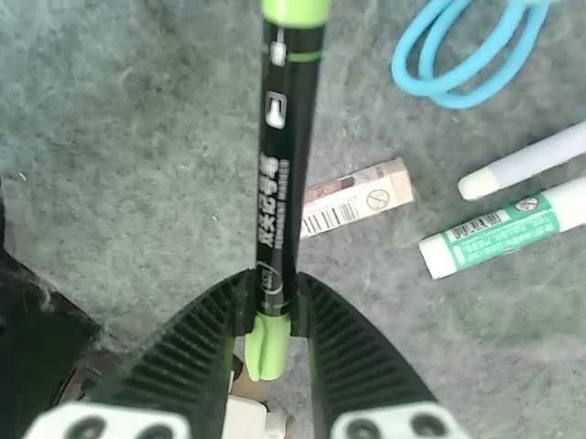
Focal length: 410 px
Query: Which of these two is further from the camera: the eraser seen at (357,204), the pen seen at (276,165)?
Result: the eraser
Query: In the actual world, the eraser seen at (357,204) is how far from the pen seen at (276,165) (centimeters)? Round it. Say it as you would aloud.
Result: nine centimetres
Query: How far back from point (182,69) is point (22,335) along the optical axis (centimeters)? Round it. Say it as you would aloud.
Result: five centimetres
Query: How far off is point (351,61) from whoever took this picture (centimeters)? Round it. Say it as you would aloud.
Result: seventeen centimetres
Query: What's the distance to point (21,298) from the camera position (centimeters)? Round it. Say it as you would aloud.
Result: twenty-three centimetres
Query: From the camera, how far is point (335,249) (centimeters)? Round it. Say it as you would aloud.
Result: twenty-one centimetres
